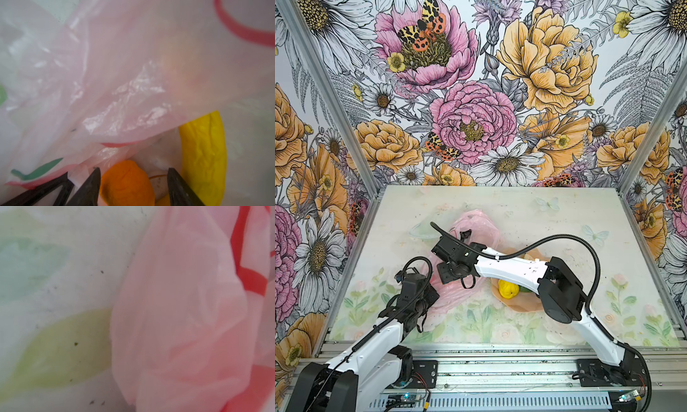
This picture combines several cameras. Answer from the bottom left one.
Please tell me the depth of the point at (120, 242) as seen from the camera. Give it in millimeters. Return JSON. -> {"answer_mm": 97}
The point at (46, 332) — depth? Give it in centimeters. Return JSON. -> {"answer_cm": 8.7}
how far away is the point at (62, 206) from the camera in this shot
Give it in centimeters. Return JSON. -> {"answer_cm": 8.8}
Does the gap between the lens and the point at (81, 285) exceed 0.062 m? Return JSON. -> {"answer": true}
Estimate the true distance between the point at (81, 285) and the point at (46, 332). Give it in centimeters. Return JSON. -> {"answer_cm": 2.1}
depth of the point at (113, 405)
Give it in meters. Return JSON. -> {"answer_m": 0.097}
